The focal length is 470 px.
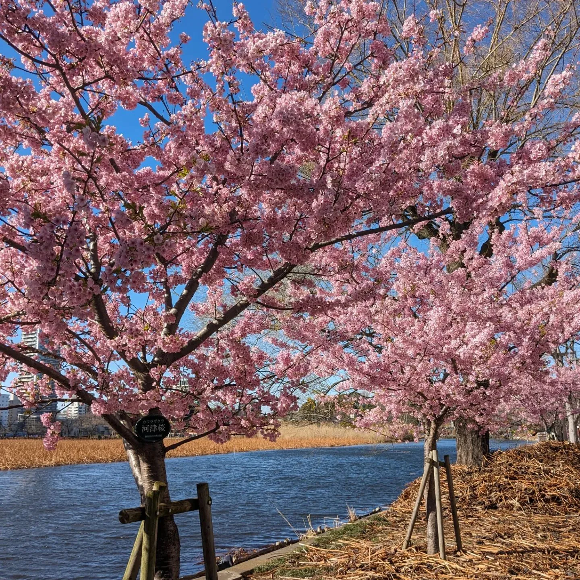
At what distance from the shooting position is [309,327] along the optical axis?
25.0 ft

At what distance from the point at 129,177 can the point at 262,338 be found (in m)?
7.29

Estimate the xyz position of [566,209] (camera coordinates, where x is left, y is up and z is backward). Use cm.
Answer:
(-345, 101, -587)

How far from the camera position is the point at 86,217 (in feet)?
14.1

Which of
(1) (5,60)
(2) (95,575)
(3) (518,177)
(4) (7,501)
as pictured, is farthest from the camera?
(4) (7,501)

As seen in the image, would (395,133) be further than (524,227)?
No

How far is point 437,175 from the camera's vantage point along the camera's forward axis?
20.1 ft

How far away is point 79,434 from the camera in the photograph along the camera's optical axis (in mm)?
58812

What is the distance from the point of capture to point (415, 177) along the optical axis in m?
5.37

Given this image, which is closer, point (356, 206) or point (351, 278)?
point (356, 206)

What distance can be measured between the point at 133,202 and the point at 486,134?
4.32 m

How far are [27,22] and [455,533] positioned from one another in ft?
20.5

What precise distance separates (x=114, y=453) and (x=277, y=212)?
29.9m

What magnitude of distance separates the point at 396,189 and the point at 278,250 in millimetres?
1444

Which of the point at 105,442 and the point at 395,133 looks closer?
the point at 395,133

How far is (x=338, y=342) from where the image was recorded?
7.74 metres

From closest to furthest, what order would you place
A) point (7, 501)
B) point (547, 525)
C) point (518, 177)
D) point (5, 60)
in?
point (5, 60), point (518, 177), point (547, 525), point (7, 501)

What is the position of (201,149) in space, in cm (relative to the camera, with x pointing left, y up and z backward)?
(90, 142, -476)

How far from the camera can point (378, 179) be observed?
4680mm

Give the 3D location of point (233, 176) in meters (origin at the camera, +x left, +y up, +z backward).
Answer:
(0.53, 1.06, -4.40)

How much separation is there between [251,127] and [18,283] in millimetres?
2899

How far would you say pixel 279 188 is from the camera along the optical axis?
14.5 feet

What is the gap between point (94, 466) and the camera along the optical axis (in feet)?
86.2
